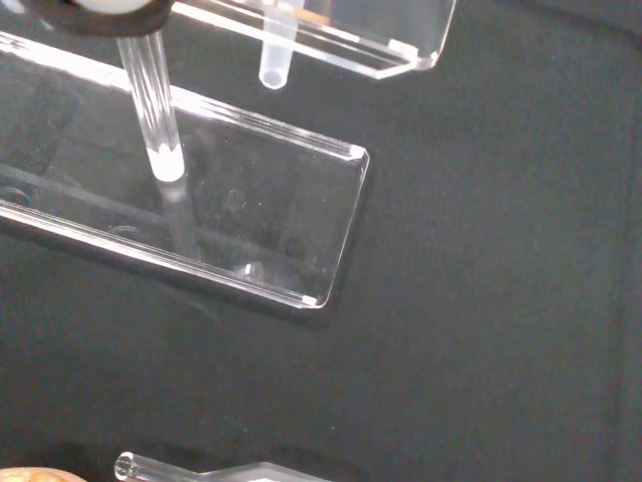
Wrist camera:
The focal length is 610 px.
<question>What distance is the upright rod seen at (153,100) from the camera at?
(A) 0.55 m
(B) 0.38 m
(C) 0.17 m
(D) 0.26 m</question>
<answer>D</answer>
<question>What distance is point (242,194) from the camera at?
(A) 0.33 m
(B) 0.18 m</question>
<answer>A</answer>
<question>What distance is point (577,183) from the camera at?
(A) 0.67 m
(B) 0.19 m
(C) 0.10 m
(D) 0.36 m</question>
<answer>D</answer>
<question>What distance is point (388,171) from the camera at?
(A) 0.22 m
(B) 0.34 m</question>
<answer>B</answer>
<question>What distance is point (130,81) from the camera at?
(A) 0.06 m
(B) 0.13 m
(C) 0.25 m</question>
<answer>C</answer>
<question>What distance is point (597,190) from the camera at?
(A) 1.39 m
(B) 0.71 m
(C) 0.36 m</question>
<answer>C</answer>
<question>Estimate the distance between the camera and point (177,313).
(A) 0.30 m
(B) 0.15 m</question>
<answer>A</answer>
